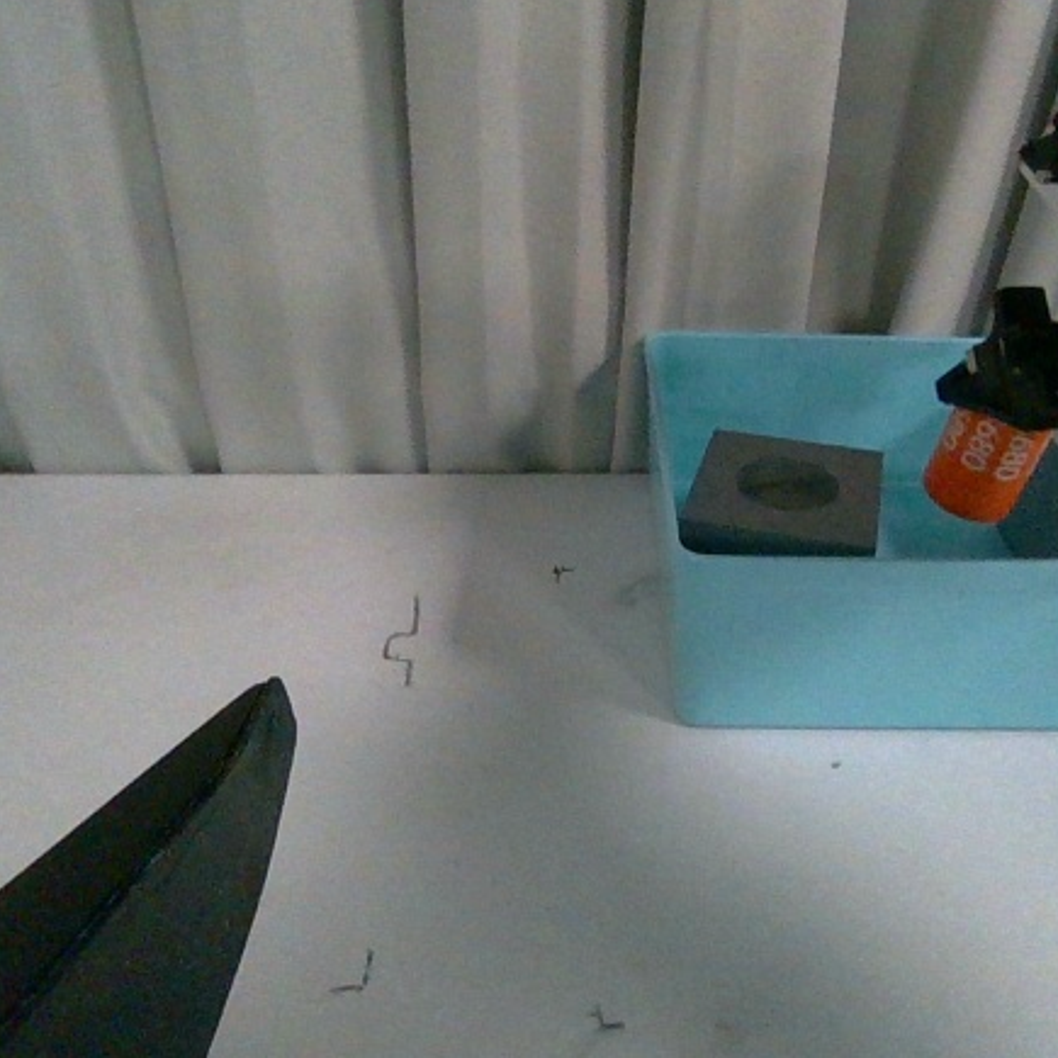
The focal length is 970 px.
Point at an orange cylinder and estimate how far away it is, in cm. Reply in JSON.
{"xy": [981, 468], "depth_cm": 42.4}
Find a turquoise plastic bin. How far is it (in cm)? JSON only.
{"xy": [1034, 638], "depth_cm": 41.6}
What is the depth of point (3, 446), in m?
0.63
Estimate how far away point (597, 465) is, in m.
0.64
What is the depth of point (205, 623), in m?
0.51
